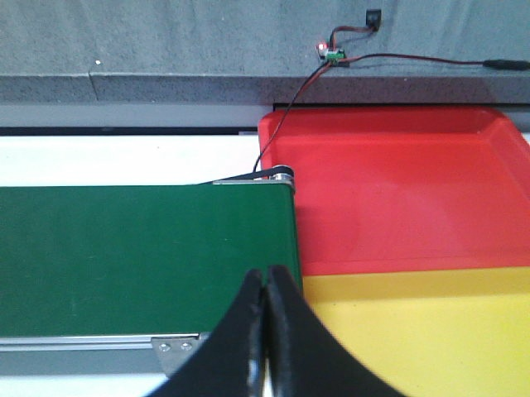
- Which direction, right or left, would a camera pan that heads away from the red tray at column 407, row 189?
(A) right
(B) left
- B
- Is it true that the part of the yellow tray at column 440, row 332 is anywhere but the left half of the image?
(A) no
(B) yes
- B
